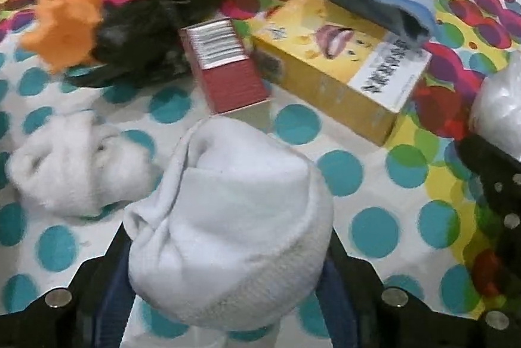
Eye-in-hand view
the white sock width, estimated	50 mm
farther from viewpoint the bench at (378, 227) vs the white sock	the bench
